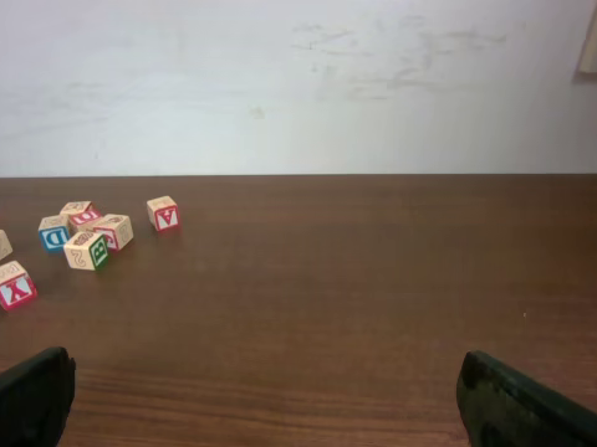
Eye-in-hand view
- How far does the spot at pixel (254, 303) lie from the point of view of this shot?
- 369 mm
- What's the spatial distance between the spot at pixel (118, 185) and the spot at pixel (276, 242)?
- 301 mm
- Quick one: depth of the spot at pixel (384, 29)?
- 529 mm
